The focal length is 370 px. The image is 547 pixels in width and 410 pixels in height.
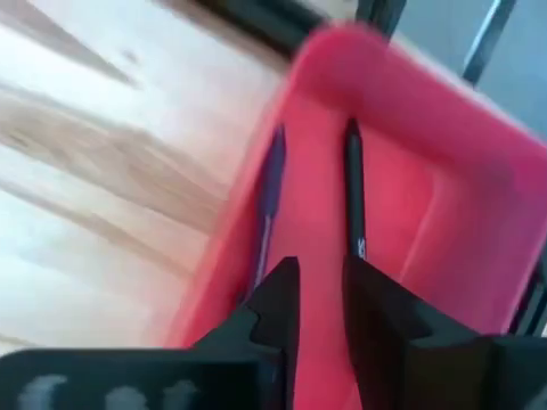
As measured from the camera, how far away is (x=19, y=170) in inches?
6.66

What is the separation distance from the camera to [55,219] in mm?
175

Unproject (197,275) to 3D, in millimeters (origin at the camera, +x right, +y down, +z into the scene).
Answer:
(-40, 37, 197)

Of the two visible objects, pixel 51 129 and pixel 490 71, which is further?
pixel 490 71

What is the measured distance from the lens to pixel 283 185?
0.20m

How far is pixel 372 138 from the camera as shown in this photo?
0.22 metres

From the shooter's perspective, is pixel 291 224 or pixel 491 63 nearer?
pixel 291 224

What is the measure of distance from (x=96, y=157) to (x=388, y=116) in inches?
5.90

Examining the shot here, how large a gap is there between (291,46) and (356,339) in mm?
153

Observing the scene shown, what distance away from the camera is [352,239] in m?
0.21

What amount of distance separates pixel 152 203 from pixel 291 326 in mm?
138

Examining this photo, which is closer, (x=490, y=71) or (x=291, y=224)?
(x=291, y=224)

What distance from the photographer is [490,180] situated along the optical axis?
0.711 feet

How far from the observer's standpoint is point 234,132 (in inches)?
7.68

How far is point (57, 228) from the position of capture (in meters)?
0.18

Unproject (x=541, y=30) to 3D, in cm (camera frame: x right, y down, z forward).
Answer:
(18.2, -11.8, 24.6)

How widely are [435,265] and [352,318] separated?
163 millimetres

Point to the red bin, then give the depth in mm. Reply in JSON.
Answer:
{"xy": [443, 228], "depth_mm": 230}
